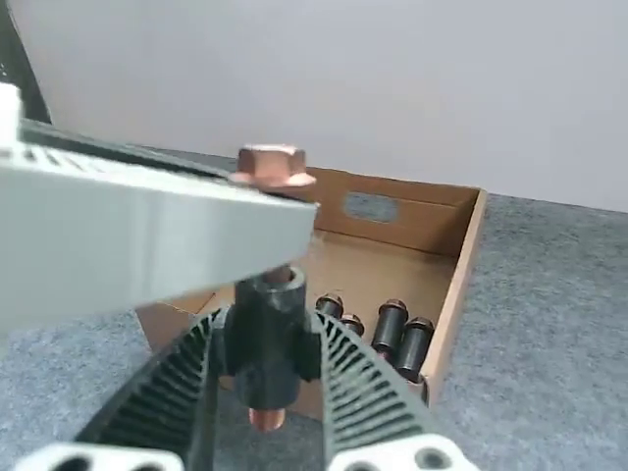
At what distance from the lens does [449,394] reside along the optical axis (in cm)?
26.9

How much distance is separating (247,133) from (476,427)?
0.429m

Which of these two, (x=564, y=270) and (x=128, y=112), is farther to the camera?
(x=128, y=112)

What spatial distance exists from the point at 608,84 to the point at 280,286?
39.9 centimetres

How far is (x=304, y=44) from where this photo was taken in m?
0.465

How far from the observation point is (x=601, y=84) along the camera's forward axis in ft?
1.255

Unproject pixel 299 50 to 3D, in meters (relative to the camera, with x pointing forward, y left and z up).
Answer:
(0.471, 0.022, 0.196)

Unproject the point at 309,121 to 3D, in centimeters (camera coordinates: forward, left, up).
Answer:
(51.4, 1.3, 13.3)

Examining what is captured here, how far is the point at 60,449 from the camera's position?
71 mm

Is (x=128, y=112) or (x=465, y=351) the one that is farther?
(x=128, y=112)

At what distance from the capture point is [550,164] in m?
0.433

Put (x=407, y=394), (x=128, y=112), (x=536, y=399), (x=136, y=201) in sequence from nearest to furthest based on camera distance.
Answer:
(x=136, y=201) → (x=407, y=394) → (x=536, y=399) → (x=128, y=112)

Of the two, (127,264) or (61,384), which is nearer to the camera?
(127,264)

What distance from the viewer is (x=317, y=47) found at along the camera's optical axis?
0.462 m

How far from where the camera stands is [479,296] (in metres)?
0.342

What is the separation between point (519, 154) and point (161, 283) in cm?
44.2

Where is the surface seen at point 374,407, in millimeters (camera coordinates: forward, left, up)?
(88, -11, -34)

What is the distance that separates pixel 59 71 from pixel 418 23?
517 millimetres

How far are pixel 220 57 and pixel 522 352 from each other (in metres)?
0.438

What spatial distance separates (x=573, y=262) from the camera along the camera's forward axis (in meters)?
0.370

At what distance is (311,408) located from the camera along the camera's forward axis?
0.836 ft

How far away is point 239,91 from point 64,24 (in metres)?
0.270

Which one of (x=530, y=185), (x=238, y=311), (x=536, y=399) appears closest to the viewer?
(x=238, y=311)
